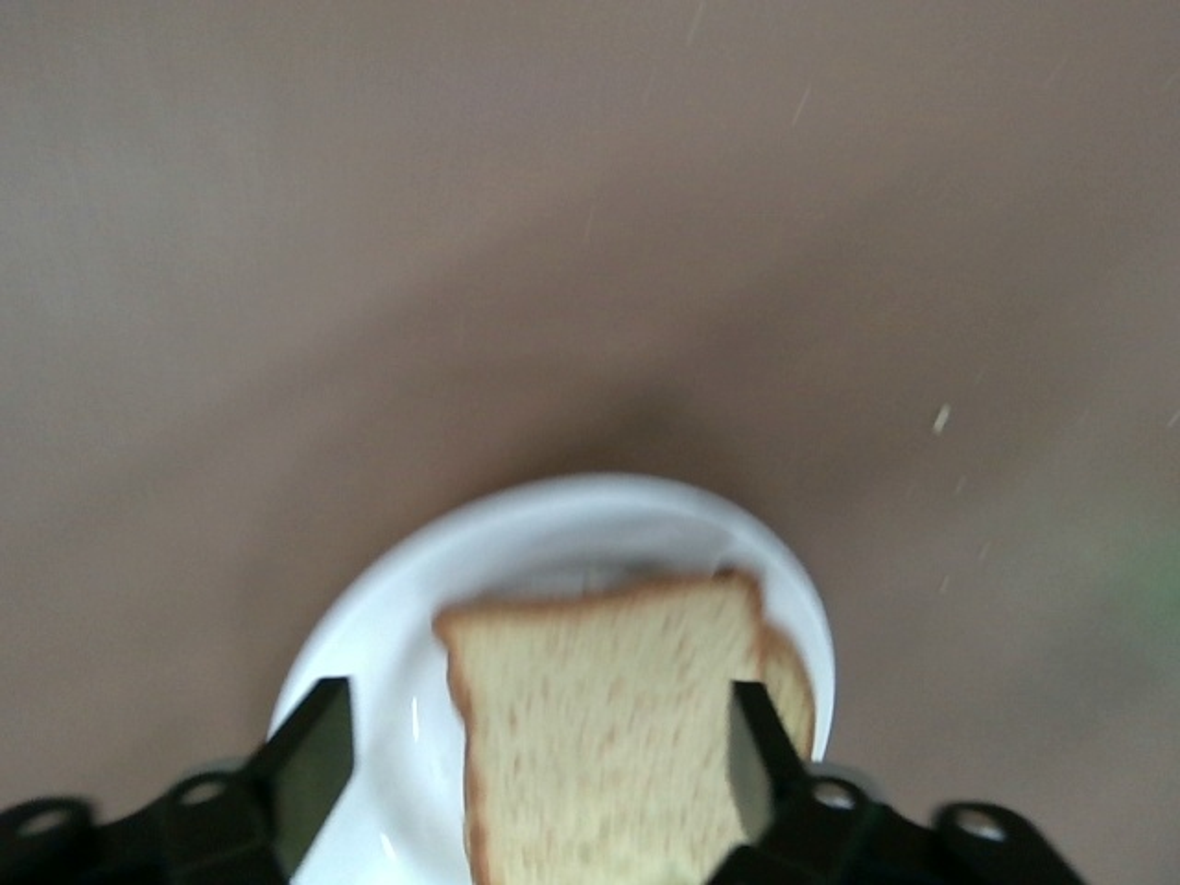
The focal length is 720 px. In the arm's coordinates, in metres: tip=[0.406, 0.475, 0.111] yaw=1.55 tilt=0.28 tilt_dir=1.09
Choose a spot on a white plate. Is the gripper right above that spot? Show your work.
White plate: at (559, 535)
Spot straight below the gripper: (495, 555)
Offset right in the picture ≈ 0.023 m
Offset up in the picture ≈ 0.005 m
Picture right, in the arm's axes = (cos(yaw), sin(yaw)) = (cos(1.55), sin(1.55)) = (0.021, 1.000)
Picture up, in the arm's axes = (-sin(yaw), cos(yaw)) = (-1.000, 0.021)
Move = offset right * picture right + offset up * picture up = 0.023 * (0.021, 1.000) + 0.005 * (-1.000, 0.021) = (-0.005, 0.023) m
New position = tip + move = (0.406, 0.475) + (-0.005, 0.023) = (0.401, 0.498) m
Distance to move = sqrt((-0.005)^2 + 0.023^2) = 0.024 m
Lined up (within 0.02 m)? 0.024 >= 0.02, so no
